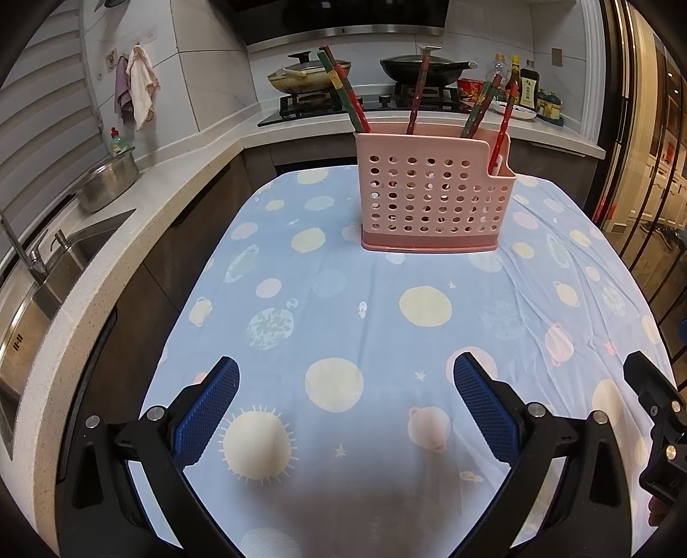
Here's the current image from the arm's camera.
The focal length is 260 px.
Let me know the depth of point 124,213. A rough figure will do.
=> 17in
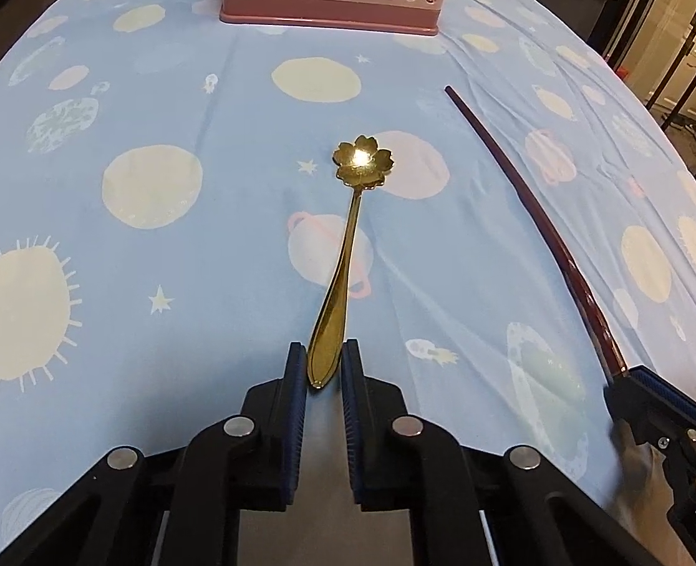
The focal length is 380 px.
Let me know the depth of point 270,534. A rough figure will do.
=> 4in
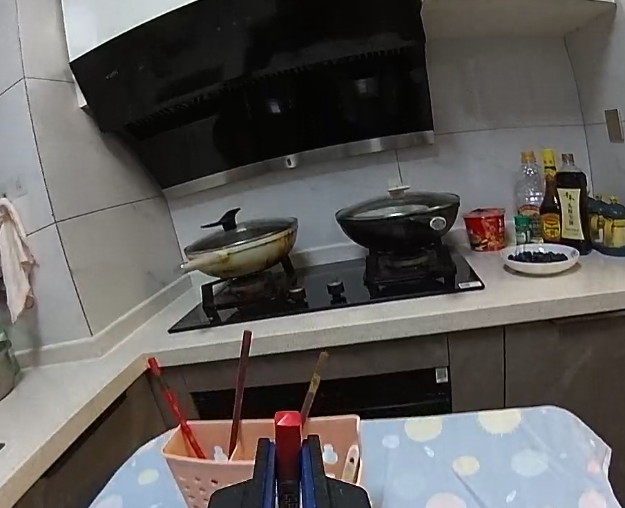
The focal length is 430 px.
Let me know the depth of point 97,116. A rough figure will do.
=> 42in
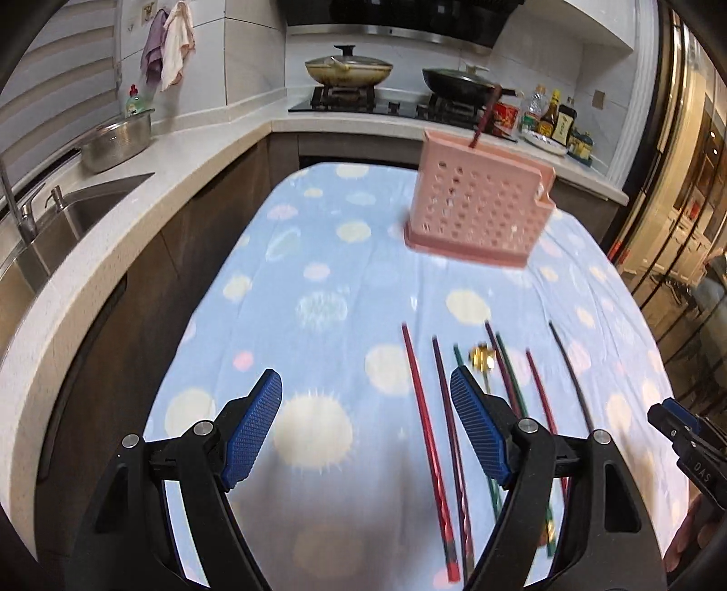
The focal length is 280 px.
Let me know the depth of point 124,314. A rough figure will do.
=> 11in
